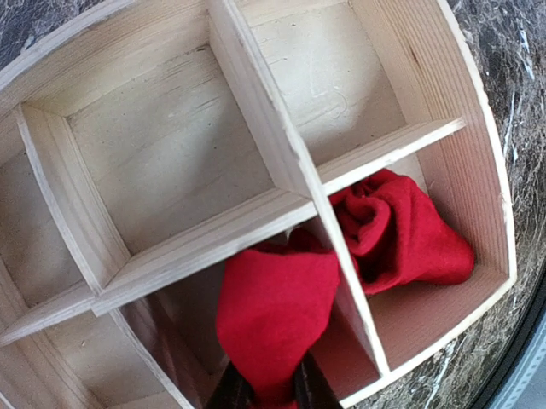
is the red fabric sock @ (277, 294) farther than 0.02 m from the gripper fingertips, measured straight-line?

yes

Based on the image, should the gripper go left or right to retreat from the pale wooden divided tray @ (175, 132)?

right

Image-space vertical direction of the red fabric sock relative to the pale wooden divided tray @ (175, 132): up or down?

down

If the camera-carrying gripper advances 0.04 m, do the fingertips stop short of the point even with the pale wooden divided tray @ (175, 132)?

yes

